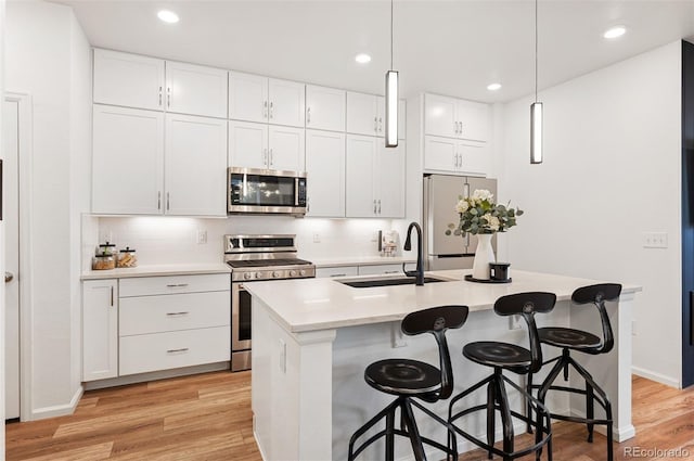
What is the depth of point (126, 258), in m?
3.457
